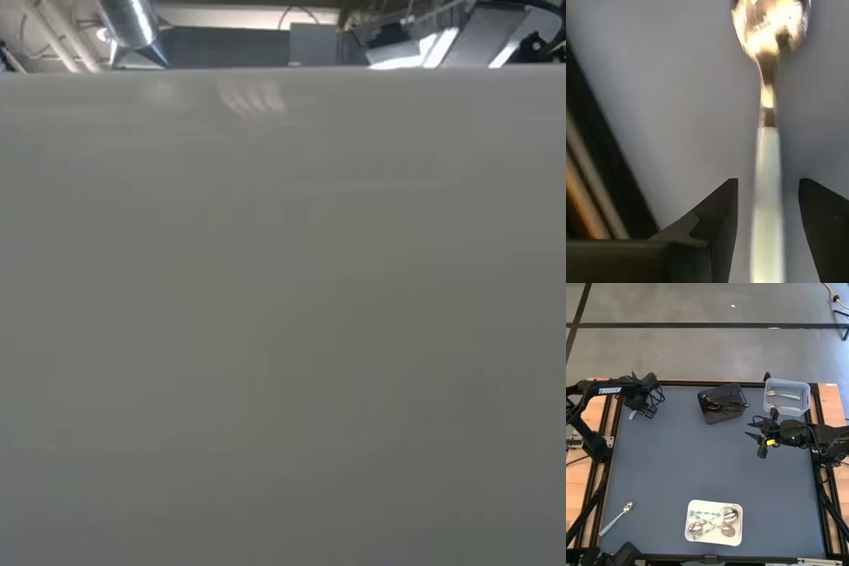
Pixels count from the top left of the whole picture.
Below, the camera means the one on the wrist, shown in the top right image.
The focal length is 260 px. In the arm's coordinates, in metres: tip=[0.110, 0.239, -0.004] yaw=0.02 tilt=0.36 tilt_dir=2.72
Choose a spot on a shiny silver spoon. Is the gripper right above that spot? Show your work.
Shiny silver spoon: at (767, 93)
Going straight down, the gripper lands at: (768, 188)
Error right in the picture ≈ 0.000 m
Error up in the picture ≈ 0.040 m
Picture right, in the arm's axes = (cos(yaw), sin(yaw)) = (cos(0.02), sin(0.02)) = (1.000, 0.020)
Picture up, in the arm's axes = (-sin(yaw), cos(yaw)) = (-0.020, 1.000)
Move = error right × picture right + error up × picture up = 0.000 × (1.000, 0.020) + 0.040 × (-0.020, 1.000) = (-0.001, 0.040) m
Goal = tip + move = (0.110, 0.239) + (-0.001, 0.040) = (0.109, 0.279) m
Distance to move = √((-0.001)² + 0.040²) = 0.040 m
Lined up (within 0.02 m)? 0.040 ≥ 0.02, so no
